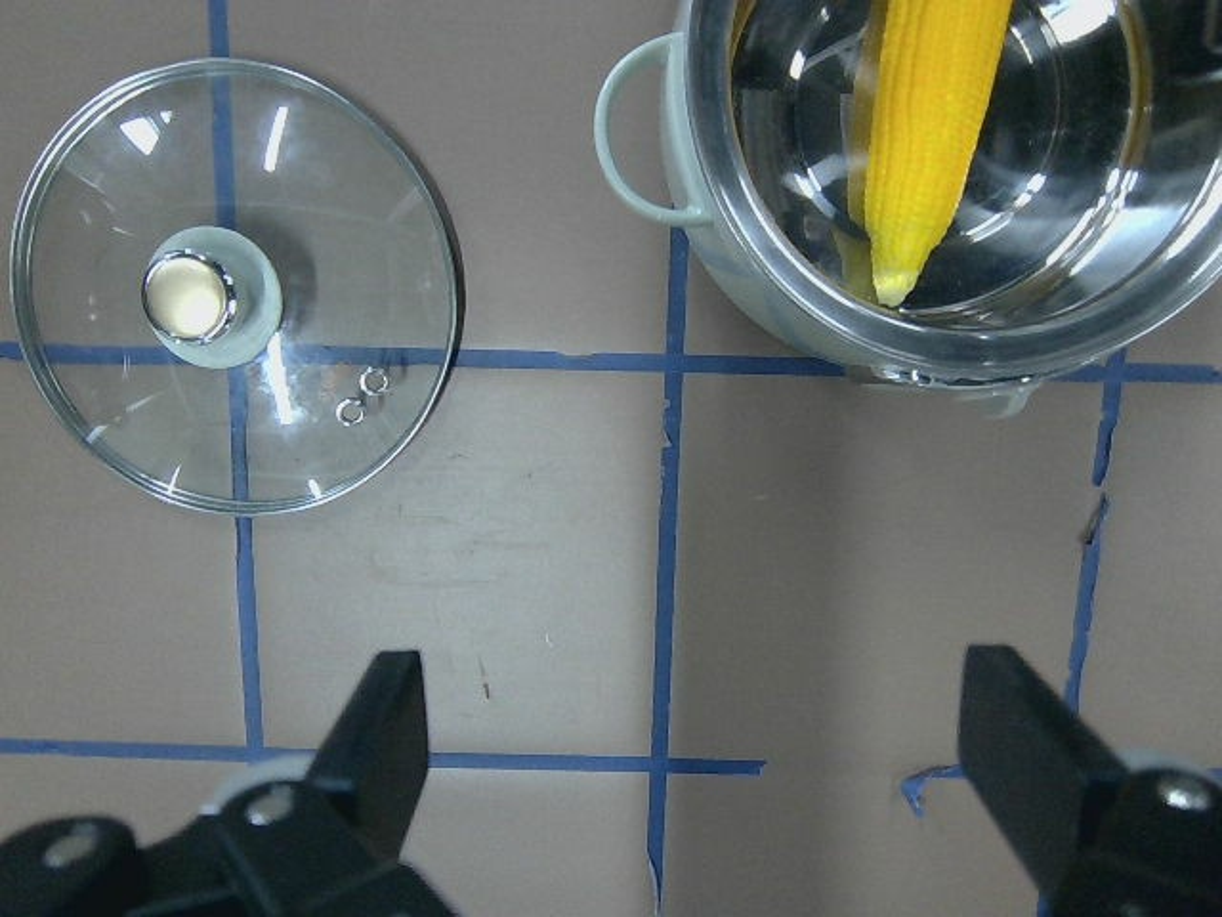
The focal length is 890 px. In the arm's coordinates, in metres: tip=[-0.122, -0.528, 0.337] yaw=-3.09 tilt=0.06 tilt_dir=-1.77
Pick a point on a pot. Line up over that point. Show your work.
Pot: at (1079, 243)
Going straight down, the gripper lands at: (653, 433)
Gap right in the picture ~ 0.198 m
Gap up in the picture ~ 0.094 m
Picture right, in the arm's axes = (cos(yaw), sin(yaw)) = (cos(-3.09), sin(-3.09)) = (-0.999, -0.052)
Picture up, in the arm's axes = (-sin(yaw), cos(yaw)) = (0.052, -0.999)
Move = gap right * picture right + gap up * picture up = 0.198 * (-0.999, -0.052) + 0.094 * (0.052, -0.999) = (-0.193, -0.104) m
Target = tip + move = (-0.122, -0.528) + (-0.193, -0.104) = (-0.315, -0.632) m
Distance to move = sqrt((-0.193)**2 + (-0.104)**2) = 0.219 m
Lined up to begin with (within 0.02 m)? 0.219 >= 0.02, so no
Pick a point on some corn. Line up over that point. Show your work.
Corn: at (940, 56)
Going straight down, the gripper lands at: (653, 433)
Gap right in the picture ~ 0.117 m
Gap up in the picture ~ 0.167 m
Picture right, in the arm's axes = (cos(yaw), sin(yaw)) = (cos(-3.09), sin(-3.09)) = (-0.999, -0.052)
Picture up, in the arm's axes = (-sin(yaw), cos(yaw)) = (0.052, -0.999)
Move = gap right * picture right + gap up * picture up = 0.117 * (-0.999, -0.052) + 0.167 * (0.052, -0.999) = (-0.108, -0.173) m
Target = tip + move = (-0.122, -0.528) + (-0.108, -0.173) = (-0.230, -0.701) m
Distance to move = sqrt((-0.108)**2 + (-0.173)**2) = 0.204 m
Lined up to begin with (within 0.02 m)? 0.204 >= 0.02, so no
